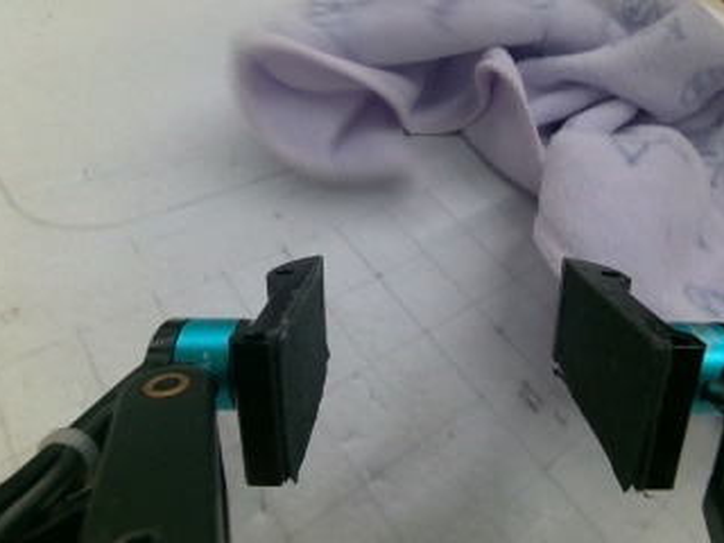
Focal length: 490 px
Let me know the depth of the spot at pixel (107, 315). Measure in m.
0.135 m
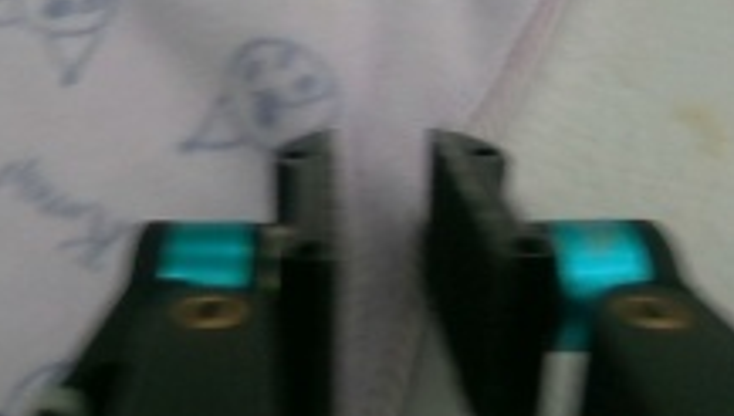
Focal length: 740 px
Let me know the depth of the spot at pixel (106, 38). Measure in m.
0.134 m
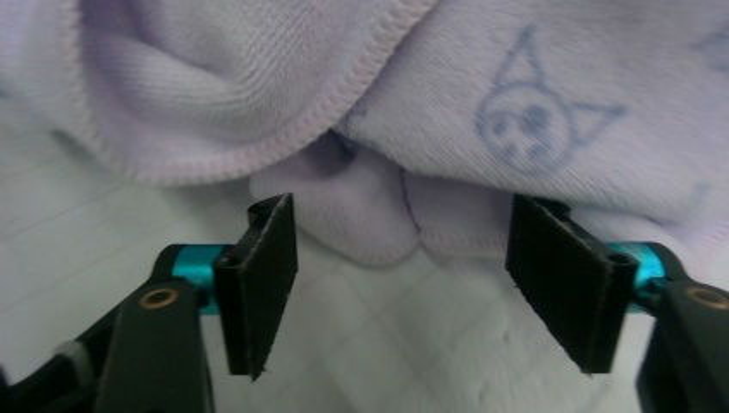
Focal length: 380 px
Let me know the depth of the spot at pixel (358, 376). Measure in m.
0.101 m
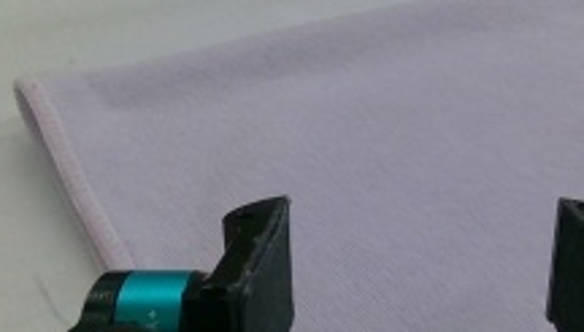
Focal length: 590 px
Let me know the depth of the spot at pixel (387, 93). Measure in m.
0.258 m
